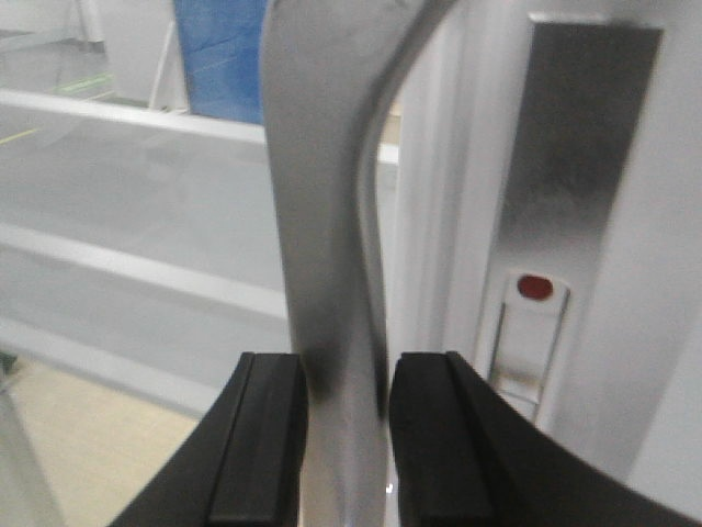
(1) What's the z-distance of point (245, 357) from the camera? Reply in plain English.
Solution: Relative to the camera, point (245, 357) sits at a depth of 10.5 centimetres.
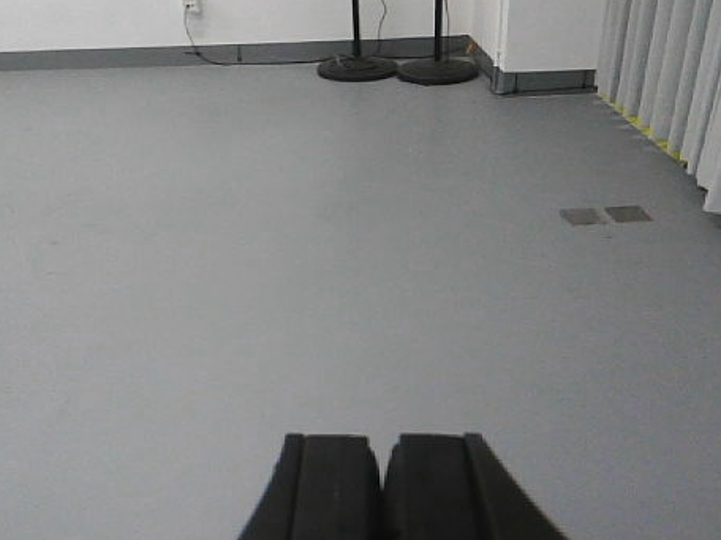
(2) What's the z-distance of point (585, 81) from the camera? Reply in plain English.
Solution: Relative to the camera, point (585, 81) sits at a depth of 338.2 centimetres.
